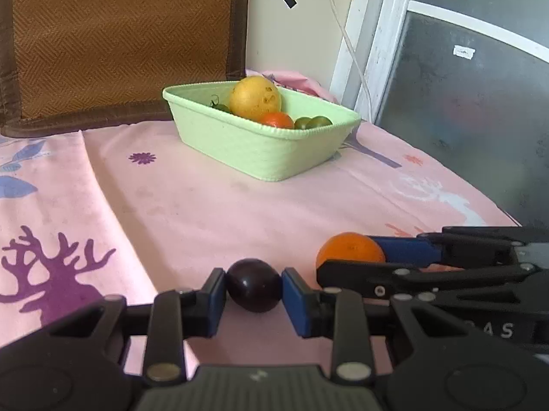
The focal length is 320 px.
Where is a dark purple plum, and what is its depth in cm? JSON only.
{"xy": [254, 285], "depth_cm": 14.4}
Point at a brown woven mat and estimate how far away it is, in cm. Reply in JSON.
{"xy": [116, 13], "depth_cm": 35.4}
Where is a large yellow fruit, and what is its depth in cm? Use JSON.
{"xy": [254, 96], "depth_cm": 36.4}
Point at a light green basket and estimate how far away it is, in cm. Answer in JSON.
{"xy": [250, 146], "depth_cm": 26.3}
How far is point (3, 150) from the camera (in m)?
0.26
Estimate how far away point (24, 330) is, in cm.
11.8
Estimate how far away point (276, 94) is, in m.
0.38
